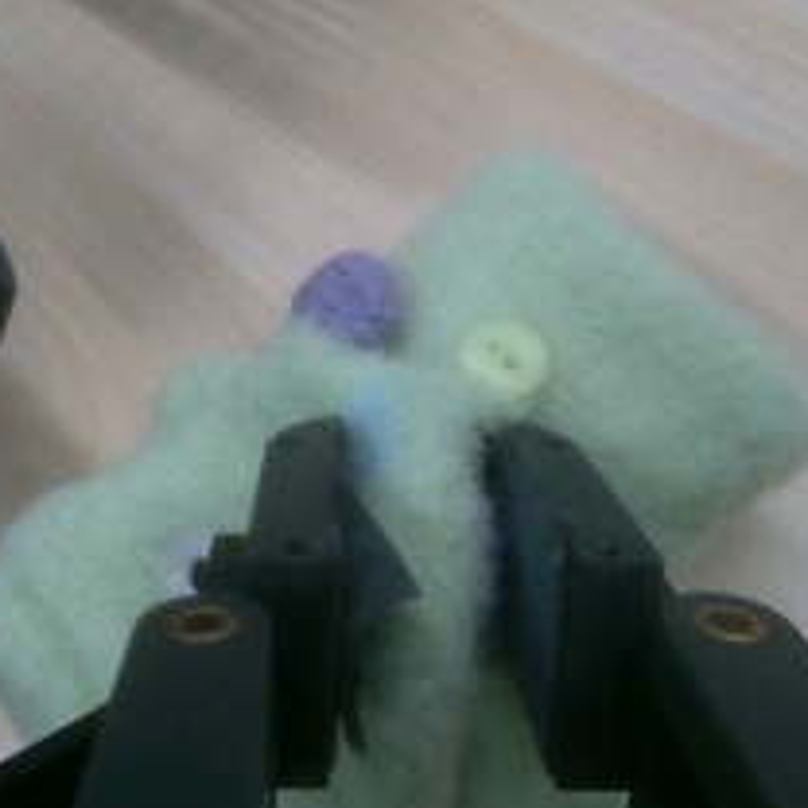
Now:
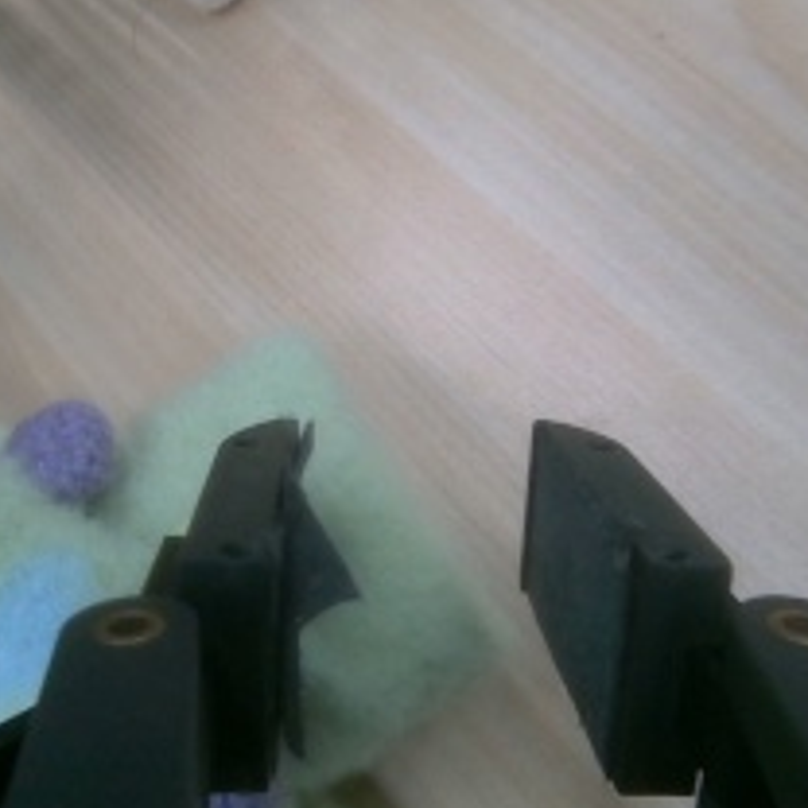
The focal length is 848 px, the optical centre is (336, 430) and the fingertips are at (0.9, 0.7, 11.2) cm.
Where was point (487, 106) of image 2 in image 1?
[673, 31]
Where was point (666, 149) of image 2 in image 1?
out of view
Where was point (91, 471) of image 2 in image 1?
[384, 312]
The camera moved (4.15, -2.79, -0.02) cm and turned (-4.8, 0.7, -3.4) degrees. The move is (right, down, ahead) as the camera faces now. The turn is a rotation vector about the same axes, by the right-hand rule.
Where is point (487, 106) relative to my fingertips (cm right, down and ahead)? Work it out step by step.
In image 1: (673, 31)
Lens distortion: small
With the camera's turn undone = (673, 31) rotated by (4.8, -0.7, 3.4) degrees = (701, -36)
Shift in x = 701 - 487 = 214 px
Pixels from centre = 701 - 336 = 365 px
Depth = (focal length × move right - pixels from centre × move ahead) / shift = (848 × 4.15 - 365 × (-0.02)) / 214 = (3519.2 - (-7.3)) / 214 = 3526.5 / 214 = 16.5 cm
Right of the camera = (x - centre x) × depth / focal length = (487 - 336) × 16.5 / 848 = 2.9 cm
Down from the camera = (y - centre y) × depth / focal length = (106 - 430) × 16.5 / 848 = -6.3 cm
From the fingertips = (right, down, depth) - fingertips = (2.9, -6.3, 16.5) - (0.9, 0.7, 11.2) = (2.0, -7.0, 5.3) cm
If I closed now, would that point be between the fingertips? no
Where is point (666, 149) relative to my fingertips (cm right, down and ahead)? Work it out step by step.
In image 1: out of view, so can't triangulate
Estimated depth ≈ 15.2 cm
Right of the camera = (x - centre x) × depth / focal length = (666 - 336) × 15.2 / 848 = 5.9 cm
Down from the camera = (y - centre y) × depth / focal length = (149 - 430) × 15.2 / 848 = -5.0 cm
From the fingertips = (right, down, depth) - fingertips = (5.9, -5.0, 15.2) - (0.9, 0.7, 11.2) = (5.0, -5.7, 4.0) cm
If I closed now, would that point be between the fingertips? no
